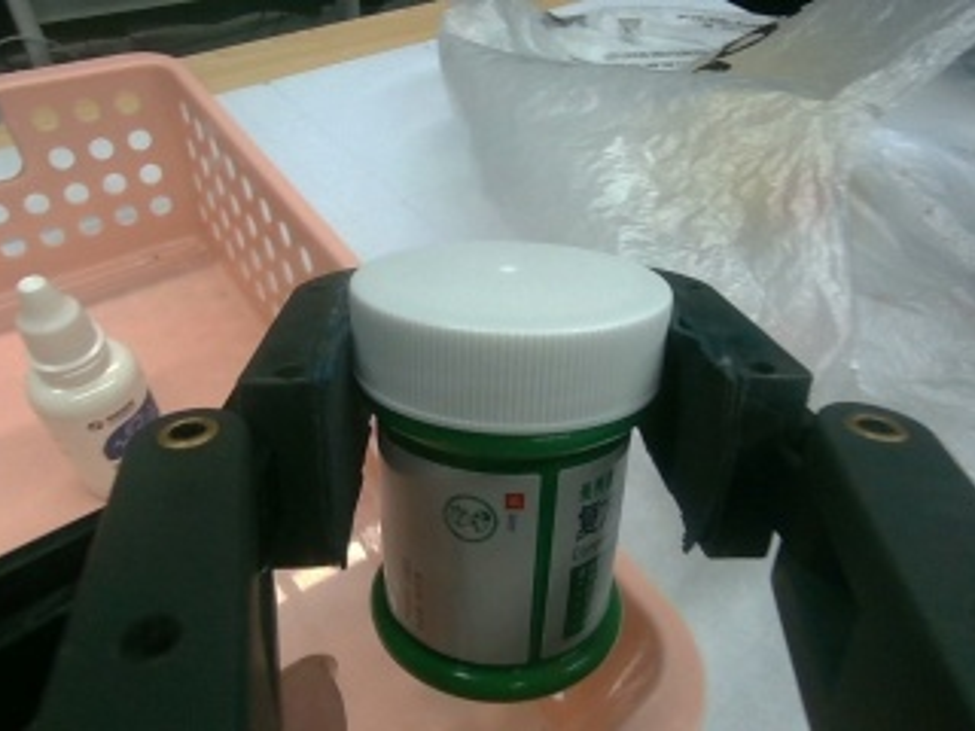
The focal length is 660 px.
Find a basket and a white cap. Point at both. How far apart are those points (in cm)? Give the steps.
Basket: at (150, 211), depth ≈ 29.1 cm
White cap: at (510, 327), depth ≈ 6.5 cm
Difference across the image ≈ 15.7 cm
Depth difference = 29.1 - 6.5 = 22.6 cm
Distance = √(difference across the image² + depth difference²) = √(15.7² + 22.6²) = 27.5 cm
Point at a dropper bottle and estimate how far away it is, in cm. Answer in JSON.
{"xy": [89, 388], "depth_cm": 18.6}
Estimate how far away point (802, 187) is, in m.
0.206
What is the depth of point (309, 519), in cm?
7.2
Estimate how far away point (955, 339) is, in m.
0.305
